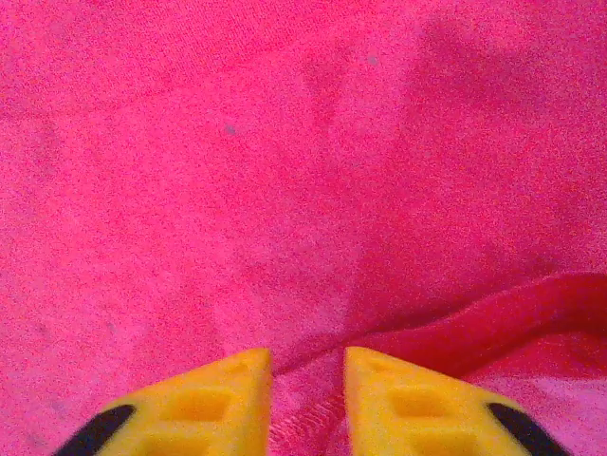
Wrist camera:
Prompt: Would the gripper still be short of the red cloth at pixel (304, 178) after advancing 0.01 metres in the direction it points?
Response: yes

Prompt: Gripper-to-red cloth at pixel (304, 178) alignment offset, please. Use m. Roughly is fine.
Response: left 0.00 metres, then up 0.04 metres

